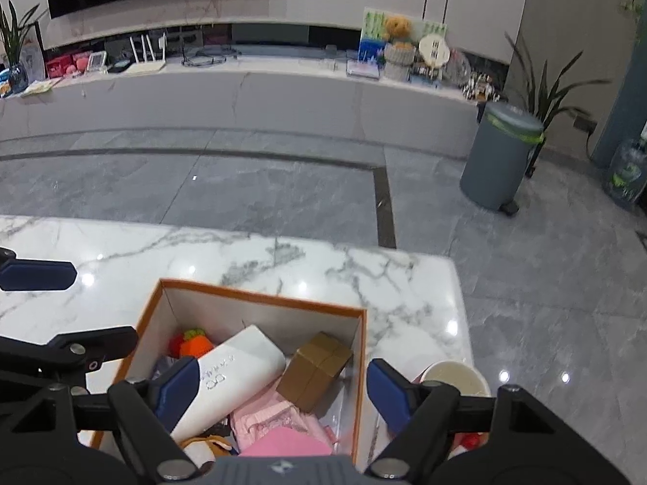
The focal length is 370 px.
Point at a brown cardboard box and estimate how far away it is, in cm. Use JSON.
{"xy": [321, 358], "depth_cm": 34.2}
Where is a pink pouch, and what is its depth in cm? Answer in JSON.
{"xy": [267, 411], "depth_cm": 34.8}
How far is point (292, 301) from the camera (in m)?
0.352
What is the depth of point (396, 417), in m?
0.103
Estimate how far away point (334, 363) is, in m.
0.343
